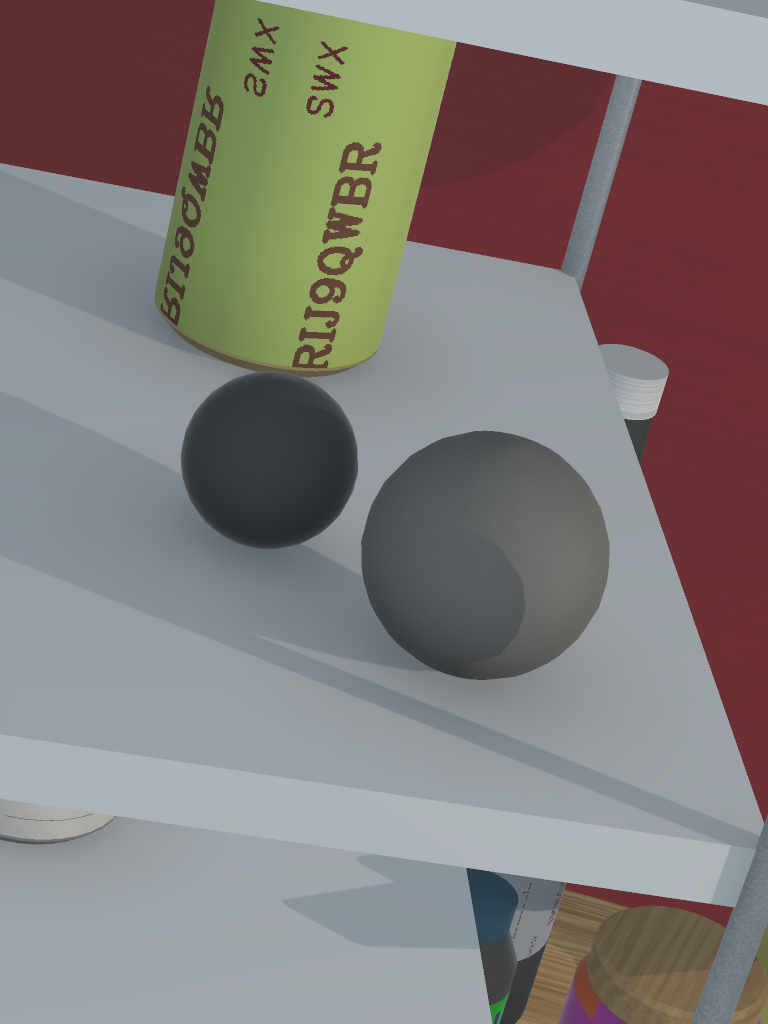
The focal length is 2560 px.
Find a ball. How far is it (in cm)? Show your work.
Pixel: (269, 460)
Edges: (269, 371), (269, 548)
Apparent size = 548 - 371 = 177 px
True size ≈ 4.2 cm
Distance = focal length · true size / apparent size = 2560 · 4.2 / 177 = 60.7 cm
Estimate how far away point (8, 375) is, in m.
0.67
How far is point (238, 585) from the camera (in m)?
0.60
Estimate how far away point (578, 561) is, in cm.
56.6
